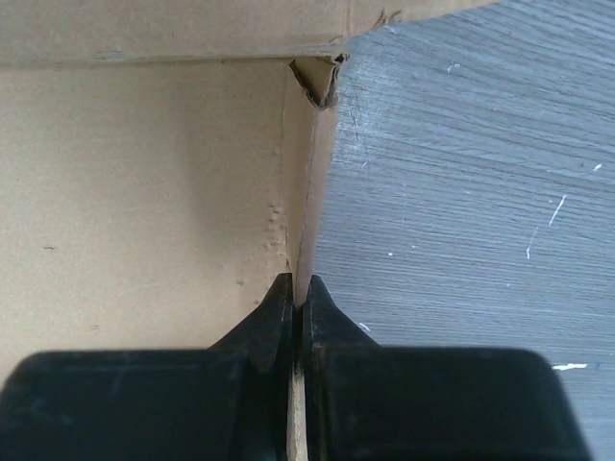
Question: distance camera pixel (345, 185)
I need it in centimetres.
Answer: Estimated at 15.9 centimetres.

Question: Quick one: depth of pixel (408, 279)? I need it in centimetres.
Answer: Estimated at 19.5 centimetres.

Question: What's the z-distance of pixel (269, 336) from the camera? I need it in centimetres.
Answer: Estimated at 8.5 centimetres.

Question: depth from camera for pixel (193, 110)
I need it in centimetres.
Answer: 12.8 centimetres from the camera.

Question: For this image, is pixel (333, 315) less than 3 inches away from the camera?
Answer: no

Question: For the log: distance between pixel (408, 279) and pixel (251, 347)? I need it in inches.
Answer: Close to 5.3 inches.

